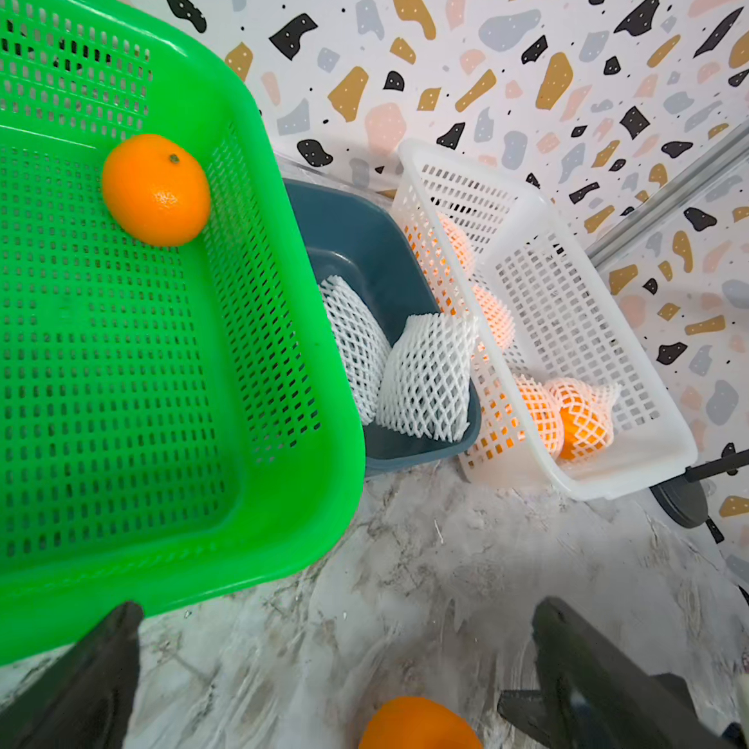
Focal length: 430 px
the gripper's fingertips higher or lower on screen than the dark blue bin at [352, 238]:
Lower.
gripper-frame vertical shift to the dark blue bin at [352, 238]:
1 cm up.
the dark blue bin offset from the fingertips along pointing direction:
37 cm.
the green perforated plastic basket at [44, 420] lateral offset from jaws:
17 cm left.
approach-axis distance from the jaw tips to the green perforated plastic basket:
15 cm.
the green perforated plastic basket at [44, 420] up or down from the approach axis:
Down.
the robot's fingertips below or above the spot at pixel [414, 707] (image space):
Above.
